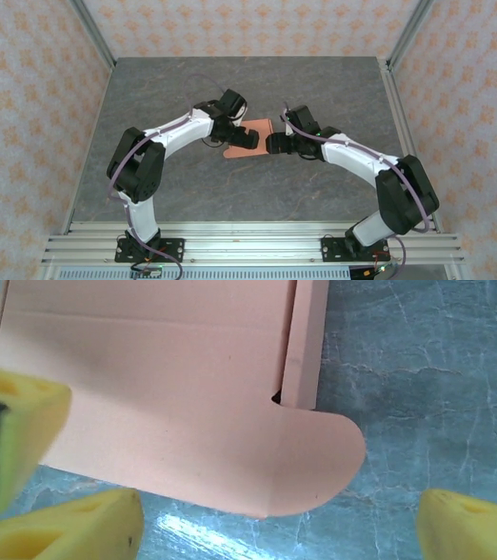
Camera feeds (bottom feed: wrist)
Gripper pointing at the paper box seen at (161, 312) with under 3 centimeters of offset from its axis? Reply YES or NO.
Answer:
NO
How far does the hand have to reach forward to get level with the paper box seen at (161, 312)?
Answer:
Around 7.2 centimeters to go.
